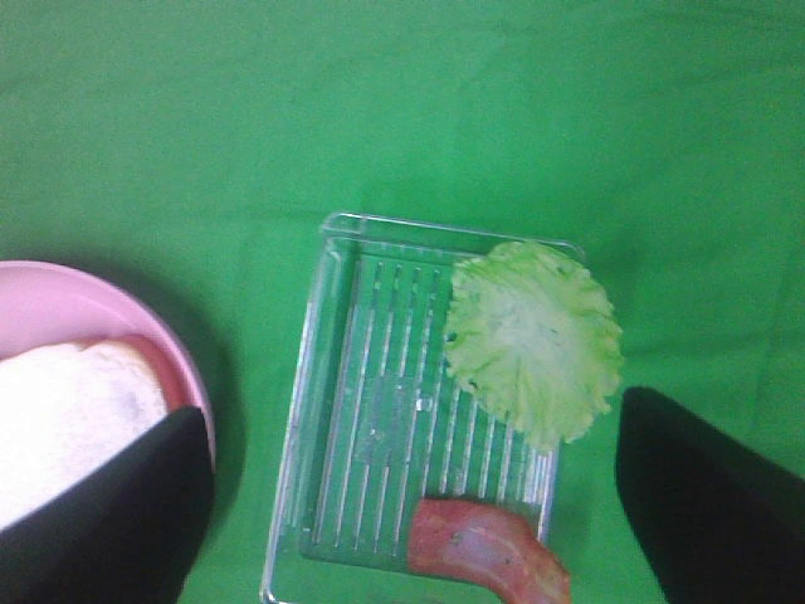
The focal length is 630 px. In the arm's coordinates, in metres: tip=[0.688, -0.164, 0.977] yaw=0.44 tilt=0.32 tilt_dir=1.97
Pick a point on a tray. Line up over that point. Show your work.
Tray: pixel (384, 433)
Spot straight below the gripper: (387, 312)
Error right in the image ≈ -0.001 m
Error up in the image ≈ -0.068 m
Image right, in the arm's axes = (cos(yaw), sin(yaw)) = (cos(0.44), sin(0.44)) = (0.905, 0.426)
Image up, in the arm's axes = (-sin(yaw), cos(yaw)) = (-0.426, 0.905)
Move = error right * image right + error up * image up = -0.001 * (0.905, 0.426) + (-0.068) * (-0.426, 0.905) = (0.028, -0.062) m
Goal = tip + move = (0.688, -0.164) + (0.028, -0.062) = (0.716, -0.226) m
Distance to move = sqrt(0.028^2 + (-0.062)^2) = 0.068 m
Lined up to begin with (within 0.02 m)? 0.068 >= 0.02, so no
